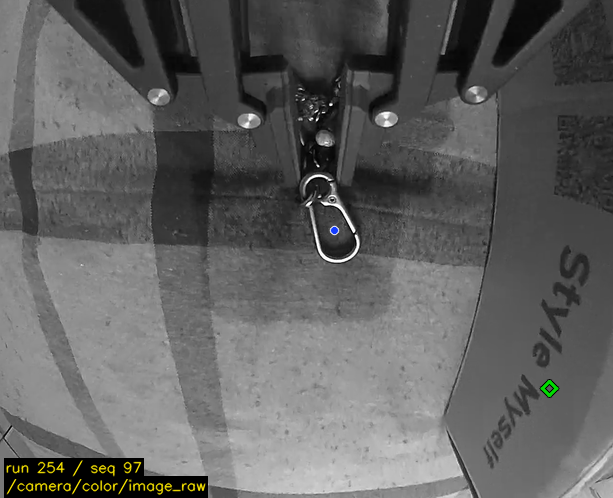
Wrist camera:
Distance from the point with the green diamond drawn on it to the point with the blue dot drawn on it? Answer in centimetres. 11.9 cm.
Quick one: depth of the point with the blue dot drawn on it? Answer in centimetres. 13.2 cm.
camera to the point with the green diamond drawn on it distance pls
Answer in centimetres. 8.0 cm.
